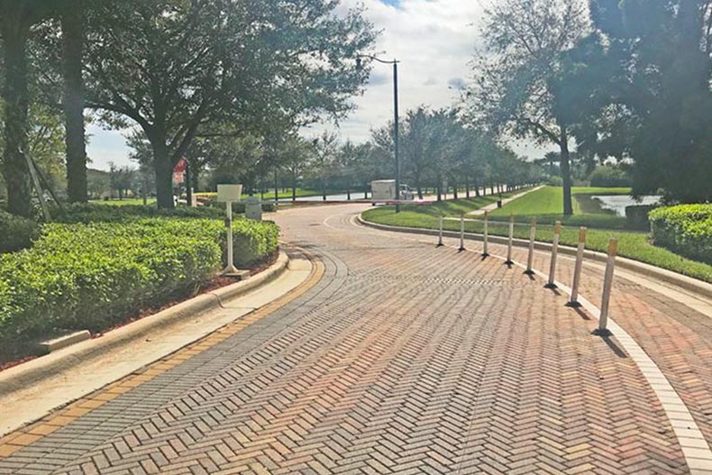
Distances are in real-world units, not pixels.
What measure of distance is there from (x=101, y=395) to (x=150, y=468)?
1539 mm

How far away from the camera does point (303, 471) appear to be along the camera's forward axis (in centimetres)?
353

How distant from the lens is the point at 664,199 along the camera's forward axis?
26.6 metres

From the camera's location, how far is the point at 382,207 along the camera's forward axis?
129 feet

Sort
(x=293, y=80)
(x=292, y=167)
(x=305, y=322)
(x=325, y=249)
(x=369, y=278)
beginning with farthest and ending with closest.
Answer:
(x=292, y=167) > (x=293, y=80) > (x=325, y=249) > (x=369, y=278) > (x=305, y=322)

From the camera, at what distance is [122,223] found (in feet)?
36.8

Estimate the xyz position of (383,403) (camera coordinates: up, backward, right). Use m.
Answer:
(-1.22, -4.60, 0.20)

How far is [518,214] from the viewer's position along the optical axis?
114 ft

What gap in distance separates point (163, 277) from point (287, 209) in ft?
122

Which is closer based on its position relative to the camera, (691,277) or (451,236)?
(691,277)

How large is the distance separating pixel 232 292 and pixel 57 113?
15662 millimetres

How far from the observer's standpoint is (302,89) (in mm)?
19922

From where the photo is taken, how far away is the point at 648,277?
11367 mm

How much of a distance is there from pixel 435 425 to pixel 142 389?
2.36 metres

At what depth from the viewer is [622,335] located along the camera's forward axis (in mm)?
6785

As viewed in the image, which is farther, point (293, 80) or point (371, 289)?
point (293, 80)

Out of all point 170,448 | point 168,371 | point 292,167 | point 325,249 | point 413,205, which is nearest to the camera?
point 170,448

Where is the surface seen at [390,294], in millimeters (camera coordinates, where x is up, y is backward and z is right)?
(-841, -9281, 514)

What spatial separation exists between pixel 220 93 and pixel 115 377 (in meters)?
15.0

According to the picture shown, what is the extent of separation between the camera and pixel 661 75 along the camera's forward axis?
25.9m

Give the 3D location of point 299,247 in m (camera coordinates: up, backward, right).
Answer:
(-0.27, -17.09, -1.54)

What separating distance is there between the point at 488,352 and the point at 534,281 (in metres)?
5.06

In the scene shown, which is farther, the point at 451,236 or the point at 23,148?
the point at 451,236
